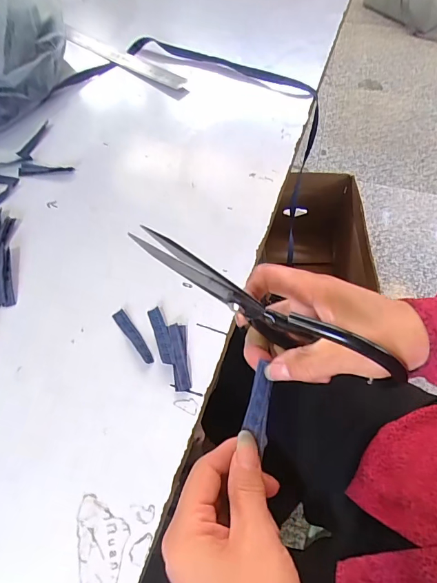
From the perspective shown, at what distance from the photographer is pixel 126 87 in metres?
0.50

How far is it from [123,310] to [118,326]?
0.02 metres

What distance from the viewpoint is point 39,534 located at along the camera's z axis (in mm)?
259

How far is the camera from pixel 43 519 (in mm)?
264

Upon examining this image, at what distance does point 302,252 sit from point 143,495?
1111 millimetres

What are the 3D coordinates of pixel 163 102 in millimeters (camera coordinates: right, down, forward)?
(-69, -239, 492)

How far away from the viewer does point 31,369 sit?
31.3cm

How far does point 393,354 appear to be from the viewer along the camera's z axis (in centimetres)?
23.6

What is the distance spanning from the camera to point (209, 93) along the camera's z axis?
52.1 centimetres

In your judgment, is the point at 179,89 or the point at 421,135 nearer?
the point at 179,89

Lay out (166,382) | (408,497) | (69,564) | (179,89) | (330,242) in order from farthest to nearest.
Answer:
(330,242) → (179,89) → (408,497) → (166,382) → (69,564)

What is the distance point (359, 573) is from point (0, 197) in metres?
0.54

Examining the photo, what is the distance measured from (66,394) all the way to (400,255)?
1269 mm

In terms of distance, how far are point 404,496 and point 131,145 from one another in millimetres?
475

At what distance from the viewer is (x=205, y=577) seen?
0.19 metres

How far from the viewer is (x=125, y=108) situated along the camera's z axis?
0.48 m

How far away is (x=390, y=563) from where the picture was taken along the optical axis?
361 millimetres

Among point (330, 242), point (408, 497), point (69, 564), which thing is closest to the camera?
point (69, 564)

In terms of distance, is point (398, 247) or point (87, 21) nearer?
point (87, 21)

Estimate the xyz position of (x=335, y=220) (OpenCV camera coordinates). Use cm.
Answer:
(38.0, -23.2, 127.0)

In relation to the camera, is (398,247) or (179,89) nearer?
(179,89)

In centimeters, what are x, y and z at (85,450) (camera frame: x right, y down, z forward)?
(-9.6, 11.6, 28.4)

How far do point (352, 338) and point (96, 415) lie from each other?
19.5 centimetres
